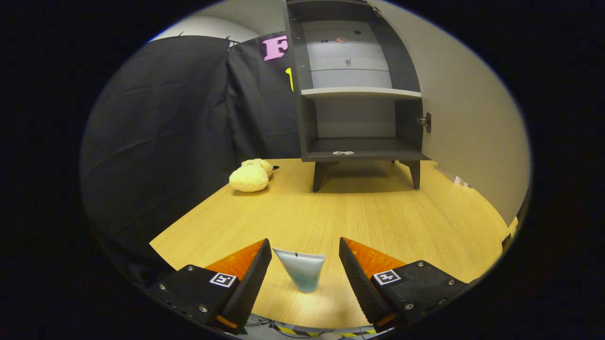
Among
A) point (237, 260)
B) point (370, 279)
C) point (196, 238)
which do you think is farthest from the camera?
point (196, 238)

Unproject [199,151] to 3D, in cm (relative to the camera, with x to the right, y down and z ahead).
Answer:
(-65.1, -17.3, 76.6)

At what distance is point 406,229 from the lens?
0.243 meters

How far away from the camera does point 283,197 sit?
0.425 metres

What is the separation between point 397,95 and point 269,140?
764mm

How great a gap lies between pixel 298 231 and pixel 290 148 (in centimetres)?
68.7

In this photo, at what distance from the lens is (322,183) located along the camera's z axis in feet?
1.576

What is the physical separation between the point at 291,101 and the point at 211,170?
27.31 inches

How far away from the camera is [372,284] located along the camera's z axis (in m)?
0.063

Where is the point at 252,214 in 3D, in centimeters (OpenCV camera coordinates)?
(-13.5, 10.8, 35.7)

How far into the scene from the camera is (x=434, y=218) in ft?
0.801

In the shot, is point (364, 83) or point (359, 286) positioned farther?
point (364, 83)

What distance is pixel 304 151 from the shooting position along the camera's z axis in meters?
0.388

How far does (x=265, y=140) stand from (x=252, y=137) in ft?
0.353

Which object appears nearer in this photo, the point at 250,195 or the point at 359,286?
the point at 359,286

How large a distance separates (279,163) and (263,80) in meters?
0.665

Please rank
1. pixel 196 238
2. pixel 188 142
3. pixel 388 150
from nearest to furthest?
pixel 196 238 → pixel 388 150 → pixel 188 142

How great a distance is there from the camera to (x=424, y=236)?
21.0 centimetres

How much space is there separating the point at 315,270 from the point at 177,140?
938 millimetres

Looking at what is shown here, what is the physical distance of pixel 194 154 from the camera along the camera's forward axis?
0.739 meters

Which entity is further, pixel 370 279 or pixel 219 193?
pixel 219 193

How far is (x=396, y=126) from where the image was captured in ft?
1.685

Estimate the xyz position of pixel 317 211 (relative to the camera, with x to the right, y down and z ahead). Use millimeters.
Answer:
(25, 94, 347)
